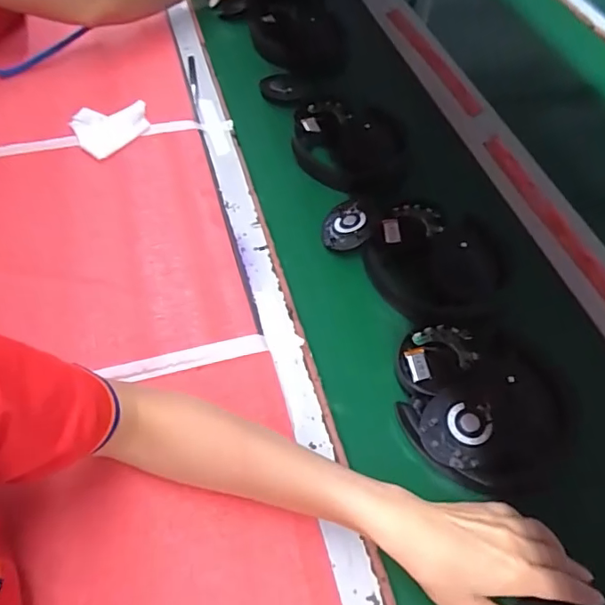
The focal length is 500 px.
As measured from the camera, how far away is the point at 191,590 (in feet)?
1.225

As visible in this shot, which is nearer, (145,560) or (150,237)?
(145,560)

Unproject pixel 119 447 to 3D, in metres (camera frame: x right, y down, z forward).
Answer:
(-0.138, 0.109, 0.379)

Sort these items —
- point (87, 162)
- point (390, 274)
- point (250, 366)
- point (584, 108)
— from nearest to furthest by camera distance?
point (250, 366), point (390, 274), point (87, 162), point (584, 108)

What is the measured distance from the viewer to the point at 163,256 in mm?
542

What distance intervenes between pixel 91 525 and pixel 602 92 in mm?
1850

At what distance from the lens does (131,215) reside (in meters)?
0.573

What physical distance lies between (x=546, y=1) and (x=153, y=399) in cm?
161.8

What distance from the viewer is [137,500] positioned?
0.405 meters

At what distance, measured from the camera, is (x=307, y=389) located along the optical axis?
476mm

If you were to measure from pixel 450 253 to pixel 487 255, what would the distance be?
3.8cm

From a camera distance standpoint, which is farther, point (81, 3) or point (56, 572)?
point (81, 3)

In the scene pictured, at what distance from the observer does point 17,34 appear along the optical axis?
30.71 inches

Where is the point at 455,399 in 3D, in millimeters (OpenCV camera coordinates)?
(137, 86, 446)

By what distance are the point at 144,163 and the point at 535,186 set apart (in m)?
0.495

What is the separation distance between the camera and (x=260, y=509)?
40.4 cm

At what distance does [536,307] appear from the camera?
0.494 metres

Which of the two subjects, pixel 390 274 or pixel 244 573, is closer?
pixel 244 573

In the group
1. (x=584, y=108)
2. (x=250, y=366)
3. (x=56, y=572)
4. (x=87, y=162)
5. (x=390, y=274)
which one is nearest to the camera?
(x=56, y=572)

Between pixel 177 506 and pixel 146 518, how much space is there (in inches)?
0.99

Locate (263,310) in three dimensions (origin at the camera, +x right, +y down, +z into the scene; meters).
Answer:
(-0.040, 0.009, 0.521)

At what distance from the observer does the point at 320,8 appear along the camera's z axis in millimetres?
784

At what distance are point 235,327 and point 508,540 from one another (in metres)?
0.295
